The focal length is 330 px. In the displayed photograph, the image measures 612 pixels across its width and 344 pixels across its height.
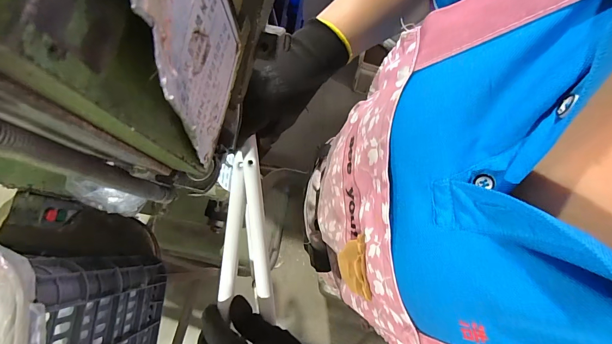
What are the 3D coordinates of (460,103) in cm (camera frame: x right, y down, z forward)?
(9.0, -4.0, 19.3)

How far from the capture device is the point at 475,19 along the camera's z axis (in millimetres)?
190

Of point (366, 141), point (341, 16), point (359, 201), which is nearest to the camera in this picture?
point (366, 141)

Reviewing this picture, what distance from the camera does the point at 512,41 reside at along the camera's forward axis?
178mm

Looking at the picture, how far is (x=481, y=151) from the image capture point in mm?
186

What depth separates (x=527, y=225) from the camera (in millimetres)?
159

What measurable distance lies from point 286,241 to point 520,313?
124.4cm

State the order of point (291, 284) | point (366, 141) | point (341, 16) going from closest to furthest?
point (366, 141) → point (341, 16) → point (291, 284)

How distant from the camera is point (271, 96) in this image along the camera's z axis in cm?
29.5

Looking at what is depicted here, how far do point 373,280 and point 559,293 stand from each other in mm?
111

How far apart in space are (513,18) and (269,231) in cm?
121.8

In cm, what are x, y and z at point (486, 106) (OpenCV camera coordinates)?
(10.0, -3.6, 18.4)

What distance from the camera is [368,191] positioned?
0.256 meters

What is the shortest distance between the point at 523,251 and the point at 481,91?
0.288 ft

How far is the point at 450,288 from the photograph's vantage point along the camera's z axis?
0.604 feet

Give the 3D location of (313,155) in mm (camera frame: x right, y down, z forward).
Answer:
(28, -63, 1250)

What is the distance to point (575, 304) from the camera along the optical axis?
0.145 metres

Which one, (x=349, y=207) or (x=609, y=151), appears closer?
(x=609, y=151)

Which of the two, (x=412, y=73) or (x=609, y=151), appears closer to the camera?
(x=609, y=151)

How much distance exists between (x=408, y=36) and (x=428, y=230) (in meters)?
0.133

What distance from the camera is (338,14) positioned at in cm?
32.5

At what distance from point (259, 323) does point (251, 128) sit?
188 mm

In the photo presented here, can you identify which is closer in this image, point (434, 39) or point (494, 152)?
point (494, 152)
